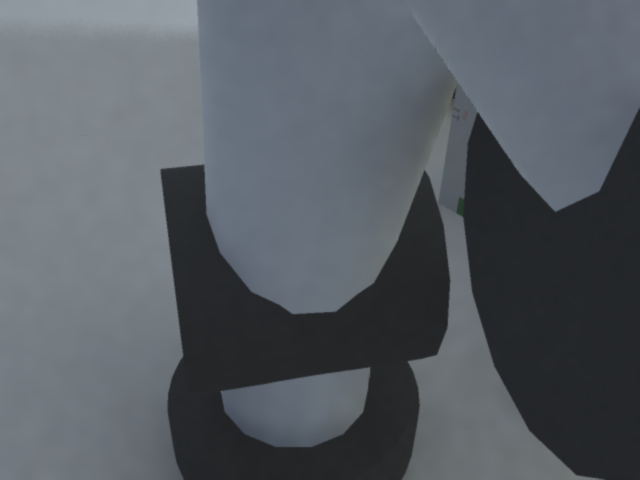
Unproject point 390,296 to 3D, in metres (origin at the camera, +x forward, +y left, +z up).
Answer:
(0.284, -0.027, -0.021)

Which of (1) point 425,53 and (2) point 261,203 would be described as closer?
(1) point 425,53

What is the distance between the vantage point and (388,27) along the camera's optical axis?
15.9 cm

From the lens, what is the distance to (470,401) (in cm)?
41.2

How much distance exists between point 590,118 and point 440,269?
0.16 metres

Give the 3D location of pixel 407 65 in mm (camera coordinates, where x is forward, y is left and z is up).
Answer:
(170, -20, 39)

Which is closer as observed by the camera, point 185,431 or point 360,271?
point 360,271

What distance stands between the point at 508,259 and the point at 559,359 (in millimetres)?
29

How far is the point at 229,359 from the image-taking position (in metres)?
0.28

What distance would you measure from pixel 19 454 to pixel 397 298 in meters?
0.22

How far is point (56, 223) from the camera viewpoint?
524 millimetres

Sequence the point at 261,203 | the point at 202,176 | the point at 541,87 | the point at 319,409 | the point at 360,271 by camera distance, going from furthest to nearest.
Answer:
the point at 319,409 > the point at 202,176 > the point at 360,271 > the point at 261,203 > the point at 541,87

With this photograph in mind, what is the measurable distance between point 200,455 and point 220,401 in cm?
3.1

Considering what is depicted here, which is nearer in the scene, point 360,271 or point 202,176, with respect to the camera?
point 360,271

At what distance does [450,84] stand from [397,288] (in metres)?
0.10

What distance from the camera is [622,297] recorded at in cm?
13.8

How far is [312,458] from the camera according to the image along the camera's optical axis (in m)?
0.34

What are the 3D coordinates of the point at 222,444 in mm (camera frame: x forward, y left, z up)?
(345, 45, -94)

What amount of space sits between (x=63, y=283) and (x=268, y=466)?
0.693 feet

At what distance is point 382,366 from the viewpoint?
38.4 cm

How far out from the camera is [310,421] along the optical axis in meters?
0.33

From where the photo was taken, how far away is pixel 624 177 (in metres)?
0.13

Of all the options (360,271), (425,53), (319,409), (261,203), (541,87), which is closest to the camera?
(541,87)
